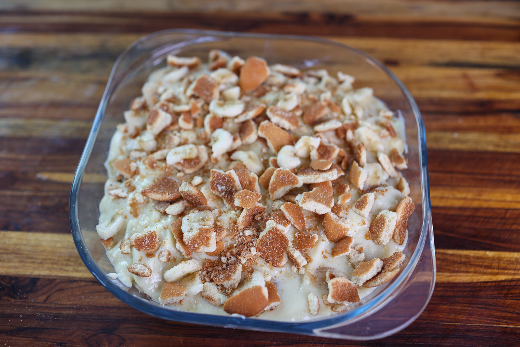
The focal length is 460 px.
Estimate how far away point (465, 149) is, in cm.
33.6
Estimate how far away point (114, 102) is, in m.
0.332
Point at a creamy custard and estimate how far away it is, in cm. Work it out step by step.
Position in the image: (283, 178)
Edge pixels: (109, 180), (410, 201)
Size in the image = √((410 - 109)² + (201 - 180)²) = 302 px
Physical size ≈ 17.9 cm
Depth = focal length × physical size / size in the image = 460 × 17.9 / 302 = 27.3 cm
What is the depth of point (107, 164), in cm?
30.8
